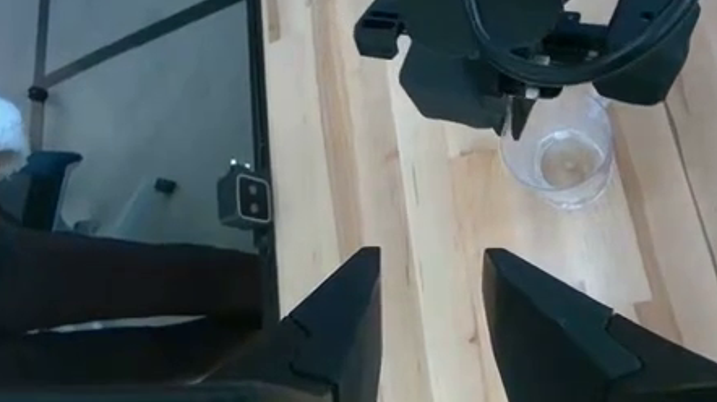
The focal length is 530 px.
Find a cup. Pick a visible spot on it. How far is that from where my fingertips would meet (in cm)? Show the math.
Where the fingertips would meet: pixel (445, 270), depth ≈ 10.9 cm
Cup: pixel (557, 159), depth ≈ 42.9 cm
Forward = object depth − fingertip depth = 42.9 − 10.9 = 32.0 cm
Right of the fingertips ≈ 12.3 cm
Down from the fingertips ≈ -3.6 cm
Total distance = √(forward² + right² + down²) = √(32.0² + 12.3² + (-3.6)²) = 34.5 cm
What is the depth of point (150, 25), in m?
1.975
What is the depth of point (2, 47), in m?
2.356
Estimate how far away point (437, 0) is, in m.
0.196
